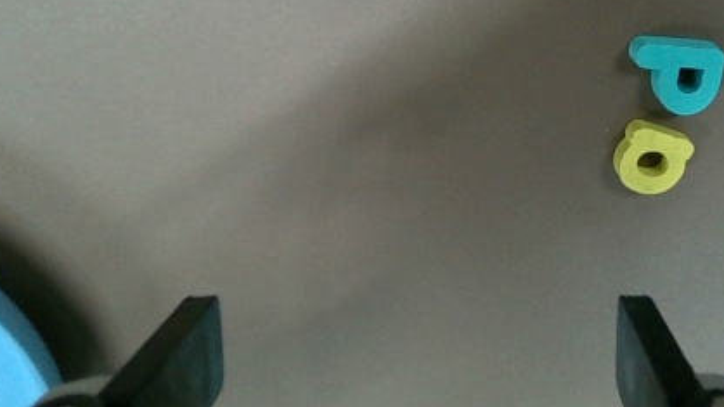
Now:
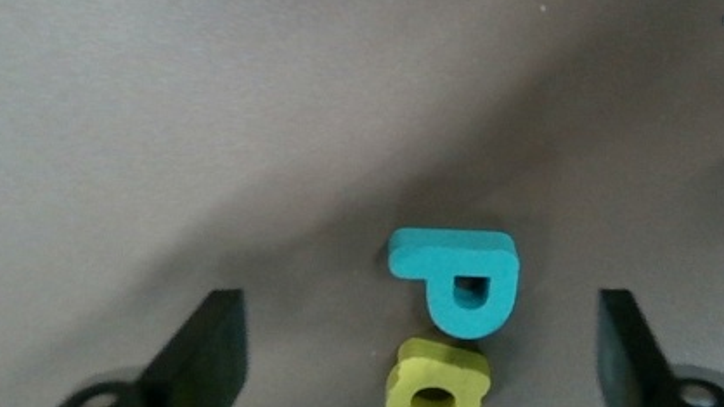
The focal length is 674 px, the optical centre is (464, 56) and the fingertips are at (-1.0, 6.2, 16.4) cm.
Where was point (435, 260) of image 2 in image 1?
[666, 56]
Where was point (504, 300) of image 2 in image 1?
[712, 87]
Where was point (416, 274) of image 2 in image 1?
[652, 65]
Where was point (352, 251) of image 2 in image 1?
[602, 52]
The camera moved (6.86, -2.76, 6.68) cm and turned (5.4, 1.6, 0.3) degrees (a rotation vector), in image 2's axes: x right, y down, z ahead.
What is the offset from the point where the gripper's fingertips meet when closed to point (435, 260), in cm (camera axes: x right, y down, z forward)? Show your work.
Match in image 1: (666, 56)
Lens distortion: small
Without the rotation = (666, 56) rotated by (-5.4, -1.6, -0.3) degrees = (647, 118)
Parallax in x = 647 − 435 = 212 px
Pixels from centre = 647 − 464 = 183 px
Depth = (focal length × move right − pixels from centre × move ahead) ÷ parallax = (674 × 6.86 − 183 × 6.68) ÷ 212 = (4623.64 − 1222.44) ÷ 212 = 3401.2 ÷ 212 = 16.0 cm
Right of the camera = (x − centre x) × depth ÷ focal length = (435 − 464) × 16.0 ÷ 674 = -0.7 cm
Down from the camera = (y − centre y) × depth ÷ focal length = (260 − 56) × 16.0 ÷ 674 = 4.8 cm
From the fingertips = (right, down, depth) − fingertips = (-0.7, 4.8, 16.0) − (-1.0, 6.2, 16.4) = (0.3, -1.4, -0.4) cm
Between the fingers? maybe
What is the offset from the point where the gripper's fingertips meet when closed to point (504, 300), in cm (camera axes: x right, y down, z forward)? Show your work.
Match in image 1: (712, 87)
Lens distortion: small
Without the rotation = (712, 87) rotated by (-5.4, -1.6, -0.3) degrees = (693, 149)
Parallax in x = 693 − 504 = 189 px
Pixels from centre = 693 − 464 = 229 px
Depth = (focal length × move right − pixels from centre × move ahead) ÷ parallax = (674 × 6.86 − 229 × 6.68) ÷ 189 = (4623.64 − 1529.72) ÷ 189 = 3093.92 ÷ 189 = 16.4 cm
Right of the camera = (x − centre x) × depth ÷ focal length = (504 − 464) × 16.4 ÷ 674 = 1.0 cm
Down from the camera = (y − centre y) × depth ÷ focal length = (300 − 56) × 16.4 ÷ 674 = 5.9 cm
From the fingertips = (right, down, depth) − fingertips = (1.0, 5.9, 16.4) − (-1.0, 6.2, 16.4) = (2.0, -0.3, 0.0) cm
Between the fingers? maybe
